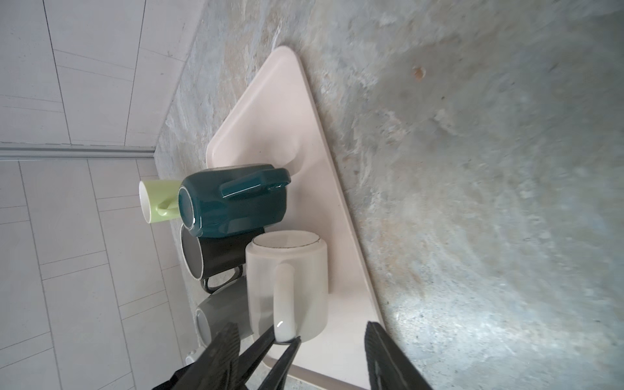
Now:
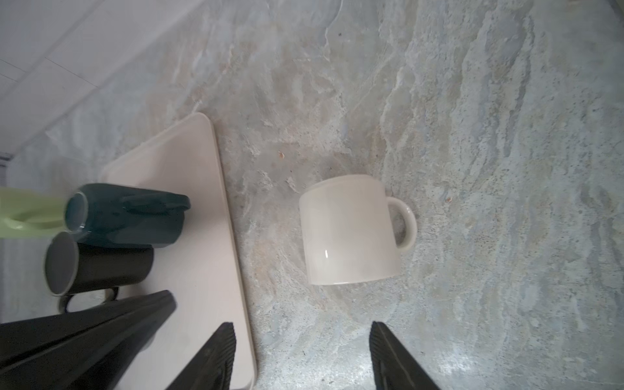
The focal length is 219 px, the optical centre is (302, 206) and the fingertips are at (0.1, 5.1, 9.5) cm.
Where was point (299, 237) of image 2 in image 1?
[466, 216]
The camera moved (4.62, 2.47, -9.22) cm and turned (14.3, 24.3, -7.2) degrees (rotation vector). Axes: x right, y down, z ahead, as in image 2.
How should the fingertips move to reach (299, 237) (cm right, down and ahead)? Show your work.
Match in image 1: (466, 216)
Lens distortion: small
Corrected for the turn = (466, 216) rotated by (-14.3, -24.3, 7.2) degrees = (350, 279)
Shift in x = 350 - 299 = 51 px
Pixels from centre = 350 - 302 = 48 px
Depth = (focal length × move right - pixels from centre × move ahead) / shift = (219 × 4.62 - 48 × (-9.22)) / 51 = (1011.78 - (-442.56)) / 51 = 1454.34 / 51 = 28.5 cm
Right of the camera ≈ -0.4 cm
Down from the camera ≈ 3.8 cm
Offset = (right, down, depth) - fingertips = (-0.4, 3.8, 28.5) - (0.1, 5.1, 9.5) = (-0.5, -1.3, 19.0) cm
Would the fingertips close on that exact spot? no
